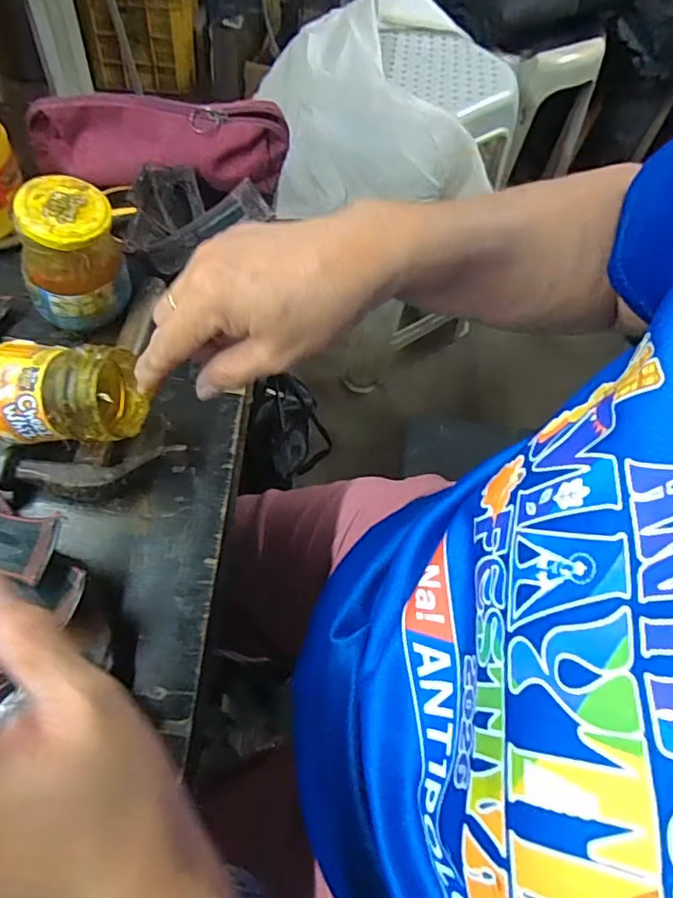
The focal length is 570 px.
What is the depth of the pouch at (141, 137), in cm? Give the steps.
Endpoints: (29, 137), (288, 147)
Actual size ≈ 23.1 cm
Apparent size = √((288 - 29)² + (147 - 137)²) = 259 px
Depth = focal length · actual size / apparent size = 570 · 23.1 / 259 = 50.8 cm
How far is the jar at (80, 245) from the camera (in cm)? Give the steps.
Endpoints: (54, 175), (89, 333)
Actual size ≈ 11.3 cm
Apparent size = √((89 - 54)² + (333 - 175)²) = 162 px
Depth = focal length · actual size / apparent size = 570 · 11.3 / 162 = 39.8 cm
